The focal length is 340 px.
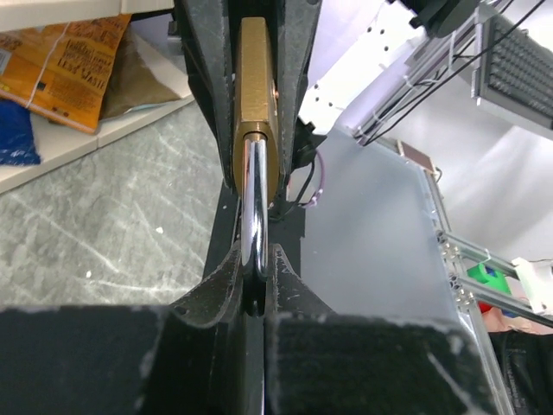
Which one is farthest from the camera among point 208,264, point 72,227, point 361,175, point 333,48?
point 361,175

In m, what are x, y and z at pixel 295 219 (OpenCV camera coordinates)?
(0.037, 0.017, 0.606)

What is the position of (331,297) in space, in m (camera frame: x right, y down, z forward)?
(0.091, 0.143, 0.548)

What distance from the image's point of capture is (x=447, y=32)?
42.9 centimetres

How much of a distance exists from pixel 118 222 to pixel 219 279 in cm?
39.4

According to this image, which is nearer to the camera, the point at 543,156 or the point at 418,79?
the point at 418,79

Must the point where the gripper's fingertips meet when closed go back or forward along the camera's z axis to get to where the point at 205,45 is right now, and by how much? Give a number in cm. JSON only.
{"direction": "back", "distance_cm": 1.8}

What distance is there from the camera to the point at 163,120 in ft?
1.915

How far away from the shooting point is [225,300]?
8.5 centimetres

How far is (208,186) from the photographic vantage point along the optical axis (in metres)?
0.554

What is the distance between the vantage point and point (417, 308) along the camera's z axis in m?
0.641

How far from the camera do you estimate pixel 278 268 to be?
10.9cm

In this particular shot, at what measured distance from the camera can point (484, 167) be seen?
43.12 inches

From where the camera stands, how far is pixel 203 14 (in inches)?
5.06

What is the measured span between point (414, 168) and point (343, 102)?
1.845 ft

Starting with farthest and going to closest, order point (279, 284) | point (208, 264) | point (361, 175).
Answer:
point (361, 175) > point (208, 264) > point (279, 284)

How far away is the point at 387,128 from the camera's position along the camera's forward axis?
33.07 inches

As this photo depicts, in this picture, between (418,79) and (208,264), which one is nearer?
(208,264)

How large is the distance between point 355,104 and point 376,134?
0.093 m

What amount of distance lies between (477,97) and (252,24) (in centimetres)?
61.1

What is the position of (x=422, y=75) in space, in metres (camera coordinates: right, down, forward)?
(0.327, -0.297, 0.744)

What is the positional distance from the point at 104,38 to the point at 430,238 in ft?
2.515

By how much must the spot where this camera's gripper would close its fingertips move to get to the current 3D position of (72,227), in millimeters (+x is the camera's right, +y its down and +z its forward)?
(-243, 4, 262)

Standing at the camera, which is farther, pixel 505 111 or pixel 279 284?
pixel 505 111

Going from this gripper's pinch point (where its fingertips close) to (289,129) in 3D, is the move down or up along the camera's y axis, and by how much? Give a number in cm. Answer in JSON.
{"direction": "up", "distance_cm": 5.2}

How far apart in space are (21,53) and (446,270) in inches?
33.38

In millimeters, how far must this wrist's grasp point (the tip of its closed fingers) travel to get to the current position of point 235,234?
385
